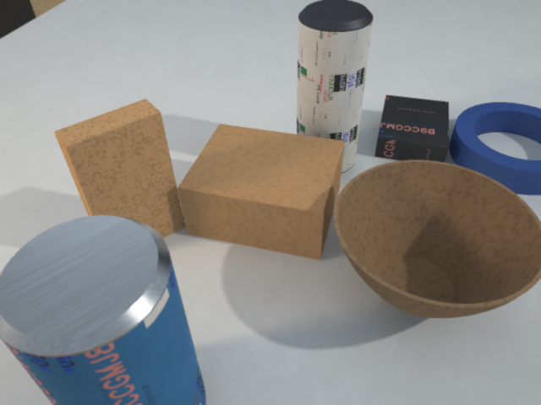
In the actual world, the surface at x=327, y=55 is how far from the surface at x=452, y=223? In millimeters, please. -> 145
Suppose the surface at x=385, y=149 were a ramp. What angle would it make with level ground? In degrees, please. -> 90
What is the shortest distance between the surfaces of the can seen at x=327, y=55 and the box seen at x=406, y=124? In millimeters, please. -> 19
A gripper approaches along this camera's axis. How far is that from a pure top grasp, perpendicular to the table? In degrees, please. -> 48
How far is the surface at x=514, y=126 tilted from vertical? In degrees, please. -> 0
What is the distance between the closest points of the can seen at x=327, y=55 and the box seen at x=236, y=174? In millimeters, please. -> 7
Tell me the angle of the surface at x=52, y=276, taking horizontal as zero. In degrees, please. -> 0
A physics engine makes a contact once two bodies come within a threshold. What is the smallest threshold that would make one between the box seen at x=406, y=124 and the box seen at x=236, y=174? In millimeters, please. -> 55
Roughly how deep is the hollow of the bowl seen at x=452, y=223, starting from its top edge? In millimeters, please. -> 59
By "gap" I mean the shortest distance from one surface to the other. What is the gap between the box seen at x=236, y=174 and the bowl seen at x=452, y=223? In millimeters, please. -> 13
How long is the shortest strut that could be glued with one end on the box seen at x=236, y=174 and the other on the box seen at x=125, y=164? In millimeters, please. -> 5
